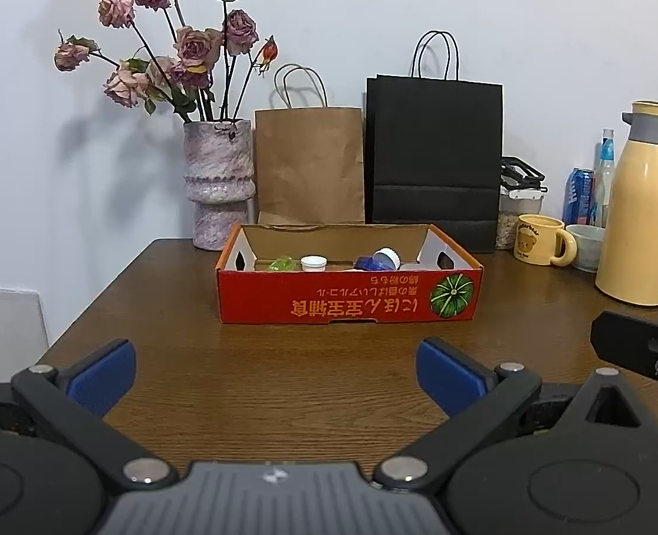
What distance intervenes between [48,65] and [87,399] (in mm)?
972

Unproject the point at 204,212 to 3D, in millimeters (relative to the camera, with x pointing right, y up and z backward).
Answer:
(-228, 101, -781)

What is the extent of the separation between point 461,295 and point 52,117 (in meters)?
0.889

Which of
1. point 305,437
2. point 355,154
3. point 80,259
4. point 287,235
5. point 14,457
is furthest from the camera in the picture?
point 80,259

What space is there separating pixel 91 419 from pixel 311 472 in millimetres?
42

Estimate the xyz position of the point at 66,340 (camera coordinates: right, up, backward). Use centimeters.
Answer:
(-30.9, -9.3, -45.4)

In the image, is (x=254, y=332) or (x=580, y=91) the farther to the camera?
(x=580, y=91)

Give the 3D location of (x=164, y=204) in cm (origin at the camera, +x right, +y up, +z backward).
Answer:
(-34.5, 13.1, -87.8)

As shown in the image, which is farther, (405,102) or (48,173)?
(48,173)

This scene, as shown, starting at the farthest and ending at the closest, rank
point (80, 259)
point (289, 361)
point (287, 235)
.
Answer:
1. point (80, 259)
2. point (287, 235)
3. point (289, 361)

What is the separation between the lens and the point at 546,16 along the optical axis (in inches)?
31.30

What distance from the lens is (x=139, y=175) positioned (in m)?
0.853

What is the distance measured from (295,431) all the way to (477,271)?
30.7 centimetres

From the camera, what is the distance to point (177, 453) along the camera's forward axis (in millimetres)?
310

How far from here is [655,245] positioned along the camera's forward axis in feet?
1.780

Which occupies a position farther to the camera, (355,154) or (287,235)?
(355,154)

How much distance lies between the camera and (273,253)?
73.4cm

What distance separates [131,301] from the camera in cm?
57.7

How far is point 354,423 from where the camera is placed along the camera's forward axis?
0.363m

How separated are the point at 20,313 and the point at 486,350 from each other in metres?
1.061

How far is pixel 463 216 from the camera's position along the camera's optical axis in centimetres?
81.0

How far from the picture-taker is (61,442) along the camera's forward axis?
0.214 feet

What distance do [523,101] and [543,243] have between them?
1.103 ft
